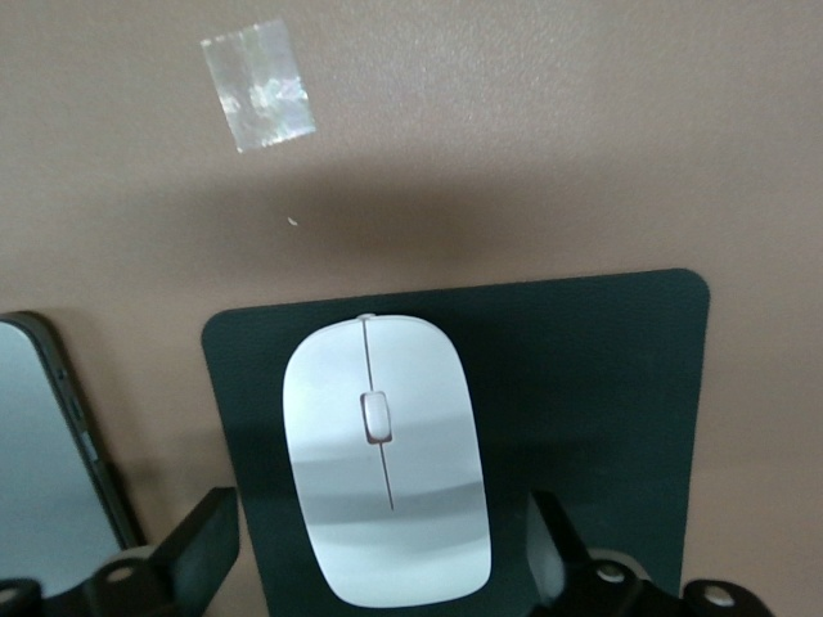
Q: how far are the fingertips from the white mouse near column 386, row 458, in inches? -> 0.8 in from the fingertips.
